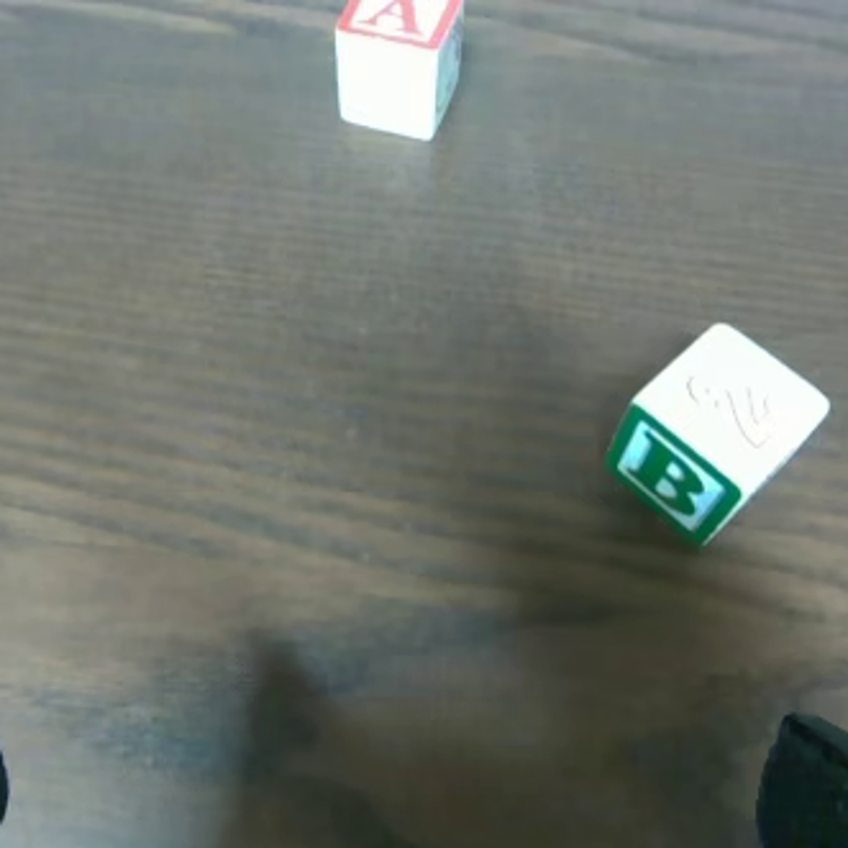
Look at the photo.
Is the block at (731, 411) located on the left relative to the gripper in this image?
No

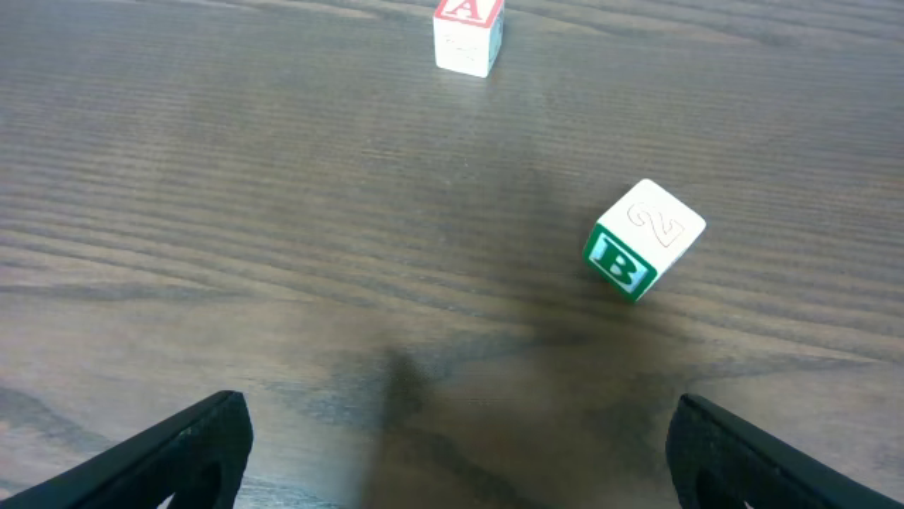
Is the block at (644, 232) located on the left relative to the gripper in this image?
No

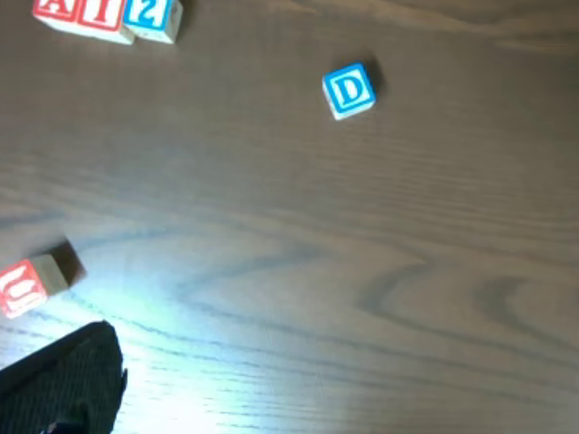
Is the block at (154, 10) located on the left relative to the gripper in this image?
Yes

